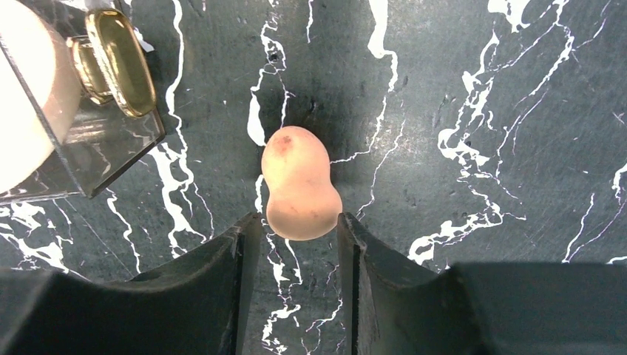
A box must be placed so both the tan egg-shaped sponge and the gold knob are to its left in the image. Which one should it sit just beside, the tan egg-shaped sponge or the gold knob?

the tan egg-shaped sponge

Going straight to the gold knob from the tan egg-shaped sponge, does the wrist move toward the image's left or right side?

left

